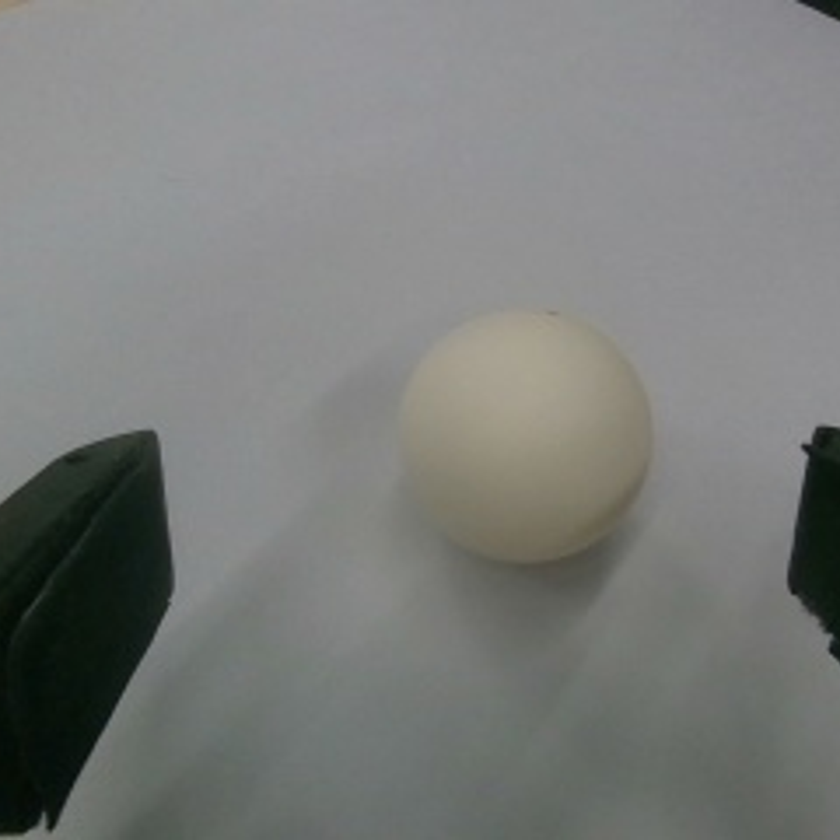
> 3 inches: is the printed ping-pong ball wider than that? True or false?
False.
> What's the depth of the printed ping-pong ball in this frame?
4.1 inches.
